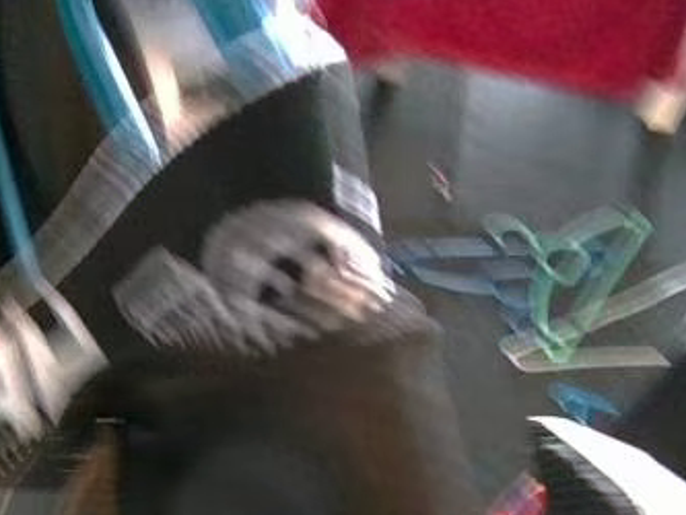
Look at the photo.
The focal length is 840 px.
<question>For pixel column 58, row 478 and pixel column 666, row 5, whose distance to the camera is larger?</question>
<answer>pixel column 666, row 5</answer>
<question>Say the depth of pixel column 658, row 513.</question>
<answer>8.6 centimetres</answer>
<question>Measure how much further back pixel column 571, row 342 is relative to pixel column 581, row 483.</question>
<answer>91.6 centimetres</answer>
<question>How far is pixel column 571, row 342 to pixel column 666, row 5?</question>
<answer>39.9 centimetres</answer>
<question>Check whether the distance from the camera to pixel column 594, row 466 is below 4.5 centimetres.</question>
<answer>no</answer>
<question>What's the camera depth reading for pixel column 497, row 239?</question>
<answer>110.9 centimetres</answer>
<question>Using depth, how far is pixel column 58, row 478 from pixel column 658, row 513?</question>
<answer>6.3 centimetres</answer>
<question>How far apart, point to point, are pixel column 594, row 466 and pixel column 581, row 483?</question>
<answer>0.3 centimetres</answer>
